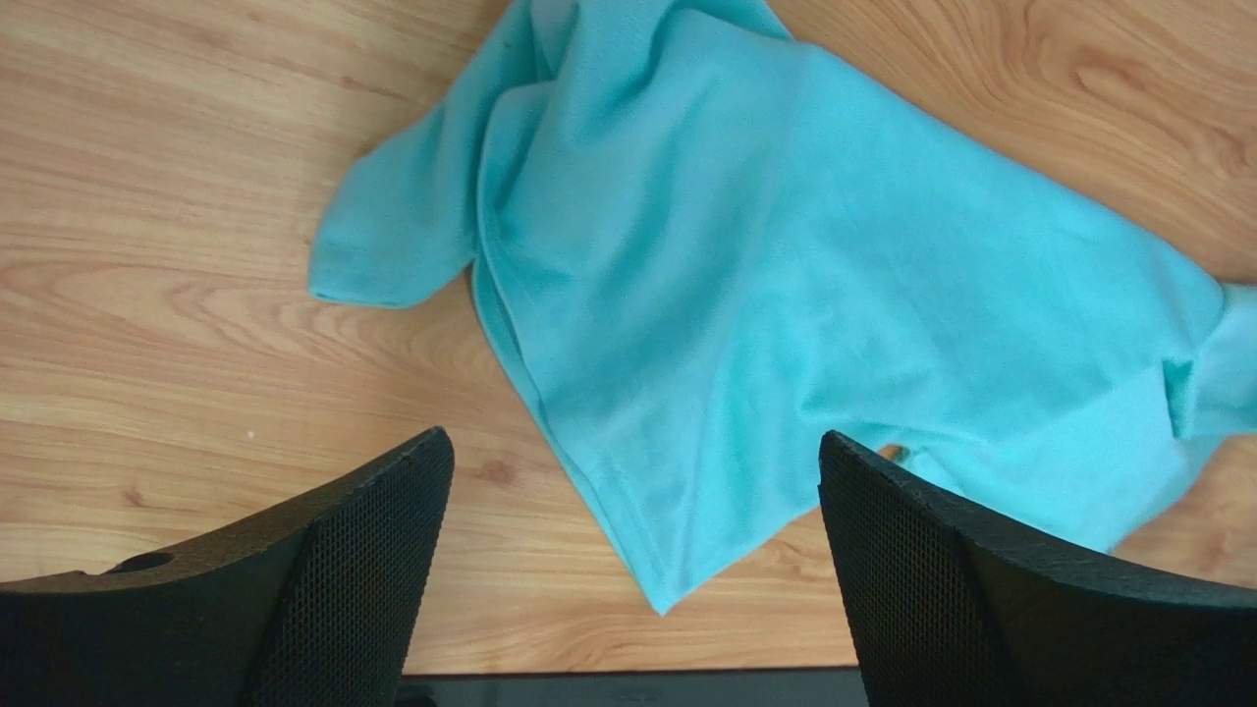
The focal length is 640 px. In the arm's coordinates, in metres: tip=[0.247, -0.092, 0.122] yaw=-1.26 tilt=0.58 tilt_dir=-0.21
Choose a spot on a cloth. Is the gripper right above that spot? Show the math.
Cloth: pixel (774, 268)
Where the gripper would land: (550, 310)
Gap right in the picture ≈ 0.090 m
Gap up in the picture ≈ 0.012 m
Picture right, in the arm's axes = (cos(yaw), sin(yaw)) = (cos(-1.26), sin(-1.26)) = (0.306, -0.952)
Picture up, in the arm's axes = (-sin(yaw), cos(yaw)) = (0.952, 0.306)
Move = gap right · picture right + gap up · picture up = 0.090 · (0.306, -0.952) + 0.012 · (0.952, 0.306) = (0.039, -0.082) m
Target = tip + move = (0.247, -0.092) + (0.039, -0.082) = (0.286, -0.174) m
Length of the move = √(0.039² + (-0.082)²) = 0.091 m
Lined up (within 0.02 m)? 0.091 ≥ 0.02, so no
